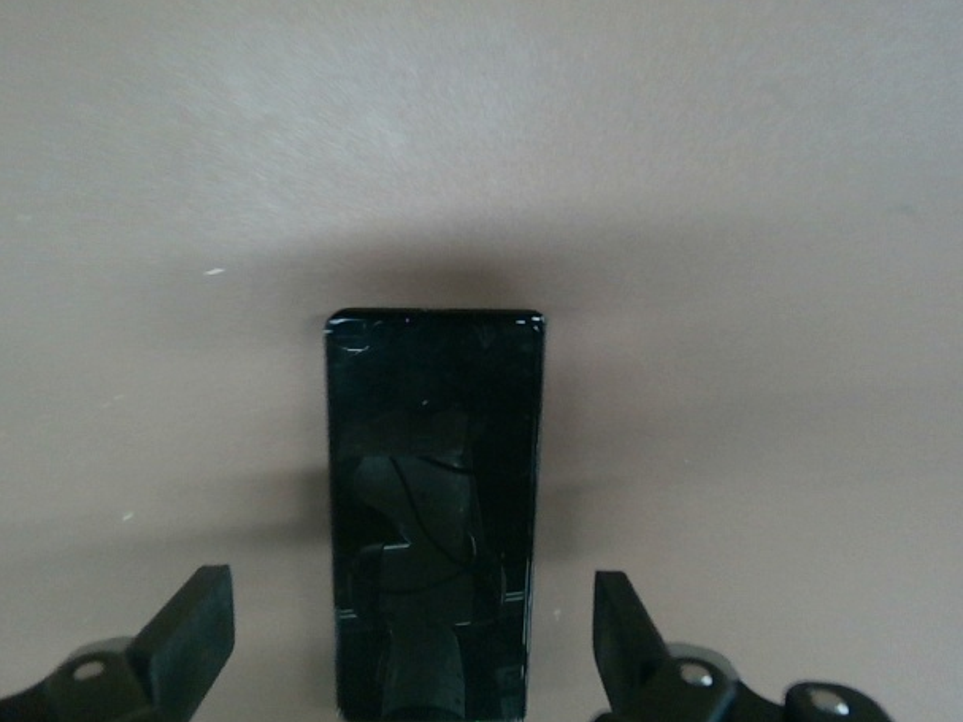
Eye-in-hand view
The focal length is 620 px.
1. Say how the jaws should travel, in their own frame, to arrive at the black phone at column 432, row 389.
right by 0.2 cm; up by 4.6 cm; forward by 4.0 cm
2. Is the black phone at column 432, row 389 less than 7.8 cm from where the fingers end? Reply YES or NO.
YES
